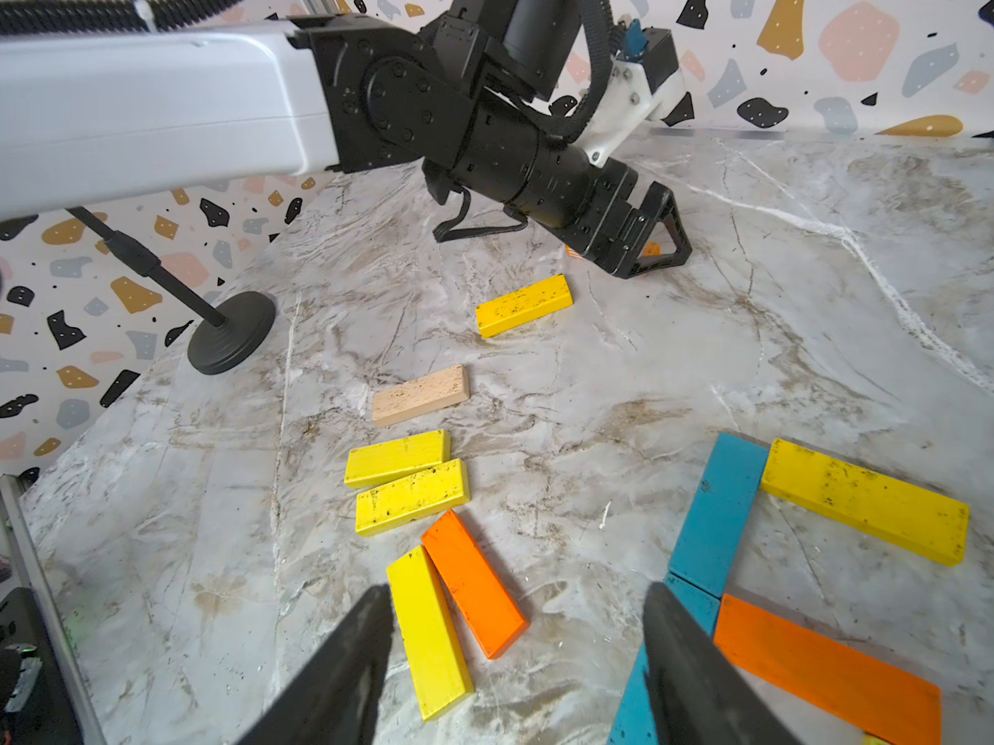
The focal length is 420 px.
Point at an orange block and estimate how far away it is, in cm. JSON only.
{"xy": [486, 606], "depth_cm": 26.0}
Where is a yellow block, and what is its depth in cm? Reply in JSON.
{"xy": [868, 500], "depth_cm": 22.8}
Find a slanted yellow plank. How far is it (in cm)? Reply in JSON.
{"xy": [433, 490], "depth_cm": 31.3}
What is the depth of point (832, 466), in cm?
24.1
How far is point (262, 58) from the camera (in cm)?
17.5
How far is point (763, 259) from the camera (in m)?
0.349
